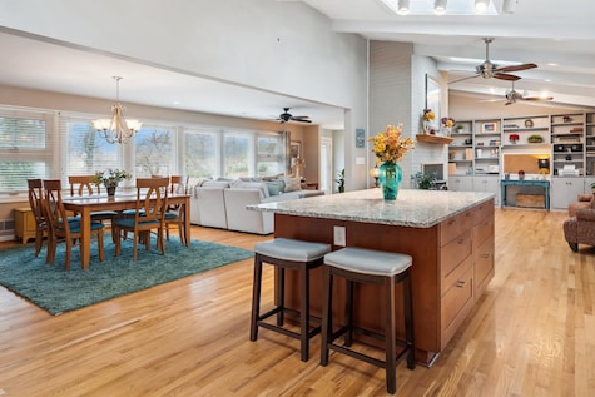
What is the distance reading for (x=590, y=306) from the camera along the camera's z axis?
315cm

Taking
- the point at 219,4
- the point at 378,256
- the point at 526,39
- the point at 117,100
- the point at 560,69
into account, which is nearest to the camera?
the point at 378,256

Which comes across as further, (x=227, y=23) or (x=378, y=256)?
(x=227, y=23)

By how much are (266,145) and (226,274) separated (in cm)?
707

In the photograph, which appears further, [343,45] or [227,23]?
[343,45]

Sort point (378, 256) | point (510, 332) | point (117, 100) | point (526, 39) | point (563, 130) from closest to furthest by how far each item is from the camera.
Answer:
point (378, 256)
point (510, 332)
point (526, 39)
point (117, 100)
point (563, 130)

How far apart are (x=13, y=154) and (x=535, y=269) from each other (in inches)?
294

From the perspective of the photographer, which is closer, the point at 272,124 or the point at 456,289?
the point at 456,289

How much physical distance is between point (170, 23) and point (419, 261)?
2.72 meters

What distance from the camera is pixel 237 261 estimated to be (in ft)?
15.2

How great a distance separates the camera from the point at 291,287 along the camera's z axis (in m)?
2.91

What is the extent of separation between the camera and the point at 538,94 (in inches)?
333

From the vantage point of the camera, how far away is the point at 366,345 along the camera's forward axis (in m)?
2.52

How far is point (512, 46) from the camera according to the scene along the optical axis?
5.16 metres

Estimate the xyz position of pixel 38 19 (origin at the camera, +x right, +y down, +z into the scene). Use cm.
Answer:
(-163, -113, 237)

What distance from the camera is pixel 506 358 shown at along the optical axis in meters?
2.34

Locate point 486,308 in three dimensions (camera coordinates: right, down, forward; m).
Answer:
(1.52, 0.88, 3.12)

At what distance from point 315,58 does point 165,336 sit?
12.4 feet

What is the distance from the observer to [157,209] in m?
4.92

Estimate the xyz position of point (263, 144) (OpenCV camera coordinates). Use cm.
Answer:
(-94, -153, 1072)

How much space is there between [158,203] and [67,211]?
3.42ft

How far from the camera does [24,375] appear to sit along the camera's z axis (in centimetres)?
225

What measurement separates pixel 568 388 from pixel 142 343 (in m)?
2.50
